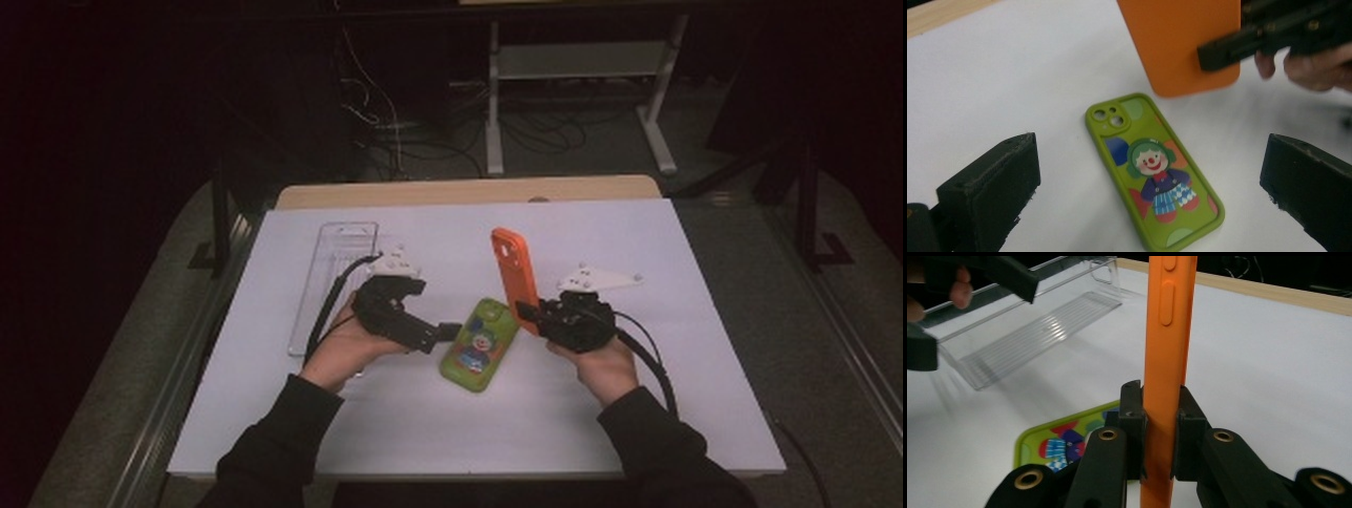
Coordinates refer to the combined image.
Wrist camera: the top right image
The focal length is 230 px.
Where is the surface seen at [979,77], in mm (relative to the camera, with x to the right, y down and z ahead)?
(-165, -54, 248)

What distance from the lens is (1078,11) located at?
0.341 m

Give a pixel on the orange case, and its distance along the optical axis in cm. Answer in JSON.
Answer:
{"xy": [1180, 42], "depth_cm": 16.2}

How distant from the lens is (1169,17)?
15.0cm

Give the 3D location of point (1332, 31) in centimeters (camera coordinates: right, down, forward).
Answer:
(12.8, -5.9, 14.3)

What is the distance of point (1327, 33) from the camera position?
14.3 centimetres

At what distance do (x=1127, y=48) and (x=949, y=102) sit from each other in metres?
0.211

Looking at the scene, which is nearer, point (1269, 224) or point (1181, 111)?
point (1269, 224)

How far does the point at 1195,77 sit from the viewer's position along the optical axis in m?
0.183

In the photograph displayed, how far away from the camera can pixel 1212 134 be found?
0.250 metres

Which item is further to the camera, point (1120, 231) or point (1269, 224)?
point (1269, 224)

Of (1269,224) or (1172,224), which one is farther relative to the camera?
(1269,224)

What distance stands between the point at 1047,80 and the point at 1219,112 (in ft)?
0.662

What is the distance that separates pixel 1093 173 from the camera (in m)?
0.205

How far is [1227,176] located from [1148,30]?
6.19 inches

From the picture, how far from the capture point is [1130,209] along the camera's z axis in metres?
0.183

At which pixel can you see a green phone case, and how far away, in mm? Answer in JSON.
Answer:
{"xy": [1153, 173], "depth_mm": 201}

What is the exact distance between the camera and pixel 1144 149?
21.3 centimetres

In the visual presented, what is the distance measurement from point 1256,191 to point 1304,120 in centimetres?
13.4
